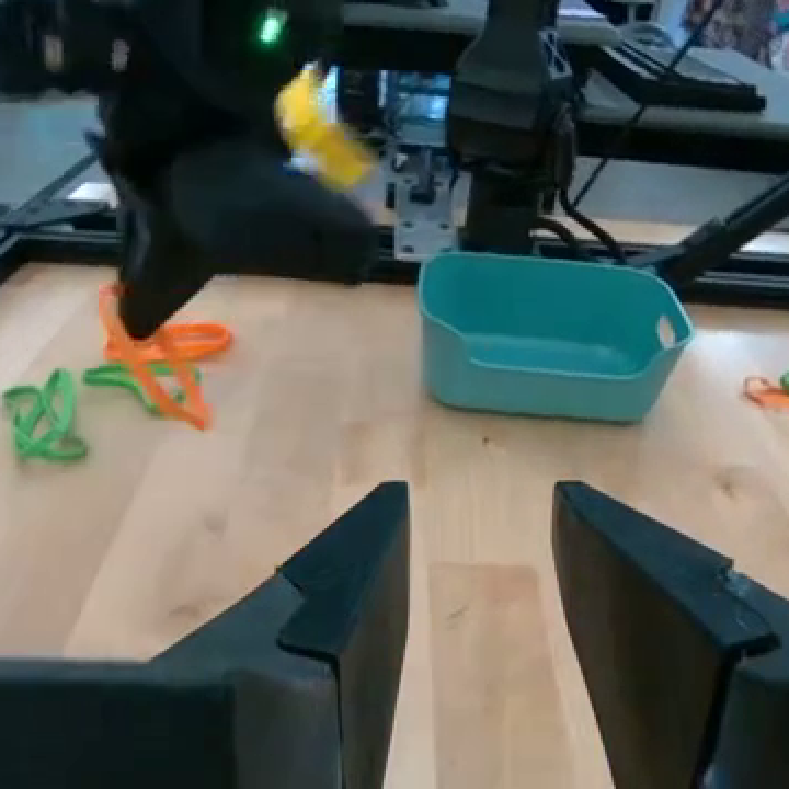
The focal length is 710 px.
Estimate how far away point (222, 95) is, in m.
0.24
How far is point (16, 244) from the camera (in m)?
0.52
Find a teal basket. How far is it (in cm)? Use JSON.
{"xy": [551, 336], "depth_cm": 47.3}
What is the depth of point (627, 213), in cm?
73.2
